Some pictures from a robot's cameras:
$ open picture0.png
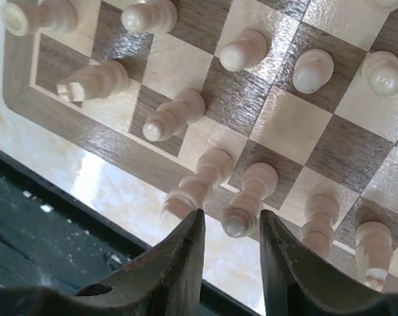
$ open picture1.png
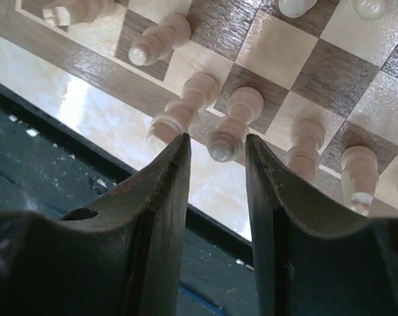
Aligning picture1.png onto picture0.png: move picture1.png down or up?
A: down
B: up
A

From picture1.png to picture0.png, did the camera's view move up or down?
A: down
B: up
B

